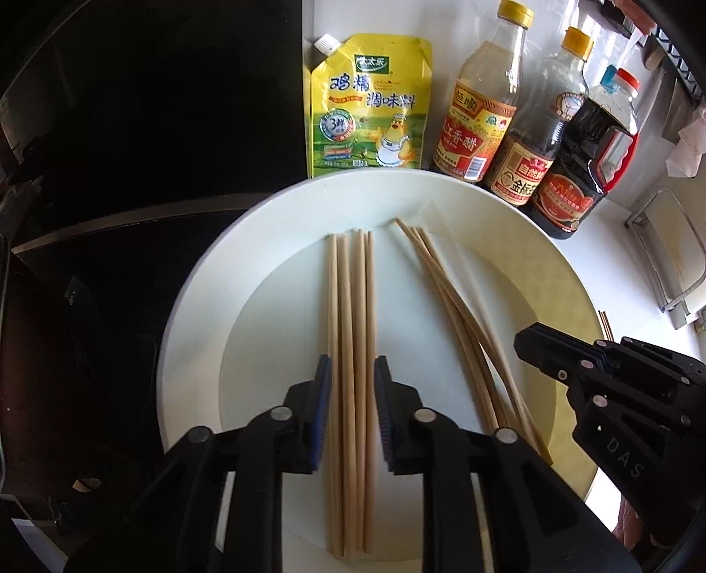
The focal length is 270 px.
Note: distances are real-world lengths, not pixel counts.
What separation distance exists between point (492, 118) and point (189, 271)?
319 mm

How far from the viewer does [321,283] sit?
0.652 ft

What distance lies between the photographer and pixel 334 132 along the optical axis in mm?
245

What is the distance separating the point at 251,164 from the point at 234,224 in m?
0.115

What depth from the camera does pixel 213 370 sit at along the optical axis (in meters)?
0.154

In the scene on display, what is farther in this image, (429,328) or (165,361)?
(429,328)

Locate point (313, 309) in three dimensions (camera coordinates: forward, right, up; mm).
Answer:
(189, -27, -10)

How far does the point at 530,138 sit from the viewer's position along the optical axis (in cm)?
20.3

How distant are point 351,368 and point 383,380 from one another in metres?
0.069

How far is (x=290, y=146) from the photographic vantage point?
0.215 meters

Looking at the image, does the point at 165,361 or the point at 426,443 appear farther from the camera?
the point at 165,361

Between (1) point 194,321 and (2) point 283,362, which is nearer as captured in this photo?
(1) point 194,321

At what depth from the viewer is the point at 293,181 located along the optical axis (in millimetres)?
250

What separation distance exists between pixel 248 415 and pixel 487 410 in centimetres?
16.1

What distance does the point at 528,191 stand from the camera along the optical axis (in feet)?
0.829

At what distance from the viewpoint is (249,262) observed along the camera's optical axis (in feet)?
0.568

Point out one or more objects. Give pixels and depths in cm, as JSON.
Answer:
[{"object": "white plate", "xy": [194, 335], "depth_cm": 13.5}]

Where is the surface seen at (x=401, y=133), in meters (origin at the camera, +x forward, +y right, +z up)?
(0.250, 0.053, 0.173)
